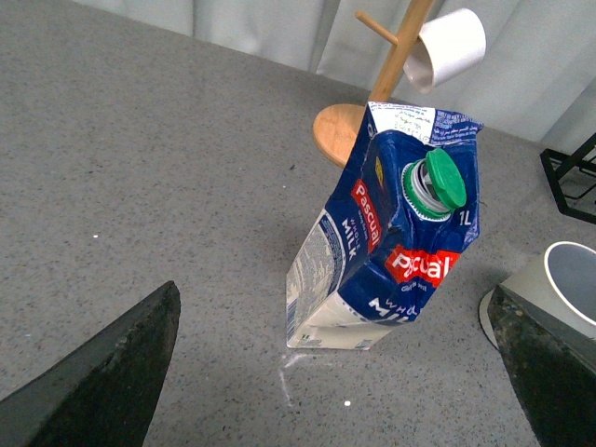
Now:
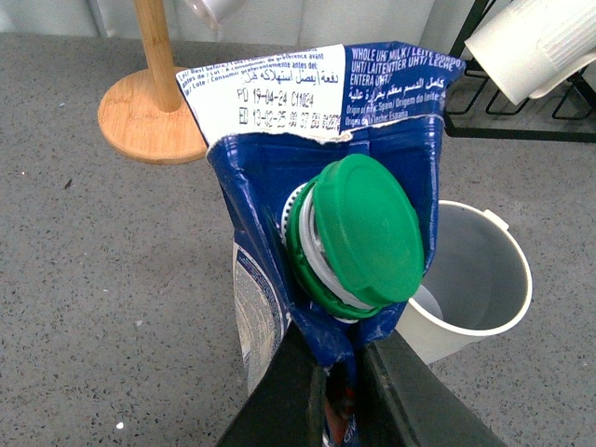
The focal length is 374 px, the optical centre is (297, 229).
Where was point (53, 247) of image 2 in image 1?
[284, 205]
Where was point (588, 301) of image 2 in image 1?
out of view
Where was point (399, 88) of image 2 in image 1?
moved
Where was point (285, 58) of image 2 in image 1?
moved
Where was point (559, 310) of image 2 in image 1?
out of view
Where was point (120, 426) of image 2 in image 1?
hidden
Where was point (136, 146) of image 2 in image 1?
[341, 155]
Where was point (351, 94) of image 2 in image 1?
moved
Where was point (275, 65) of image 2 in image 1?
moved
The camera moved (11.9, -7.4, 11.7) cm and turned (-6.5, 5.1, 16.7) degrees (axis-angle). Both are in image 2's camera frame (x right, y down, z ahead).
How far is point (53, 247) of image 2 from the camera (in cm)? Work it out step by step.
Same point in image 1: (284, 205)
Lens distortion: small
Corrected for the turn = (284, 205) rotated by (6.5, -5.1, -16.7) degrees = (238, 172)
Shift in x = 238 − 53 = 185 px
Pixels from centre = 238 − 297 = -59 px
Depth = (focal length × move right − pixels from centre × move ahead) ÷ shift = (374 × 11.9 − (-59) × 11.7) ÷ 185 = (4450.6 − (-690.3)) ÷ 185 = 5140.9 ÷ 185 = 27.8 cm
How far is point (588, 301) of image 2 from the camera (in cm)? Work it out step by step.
Same point in image 1: out of view, so can't triangulate
Depth by eye ≈ 31.2 cm
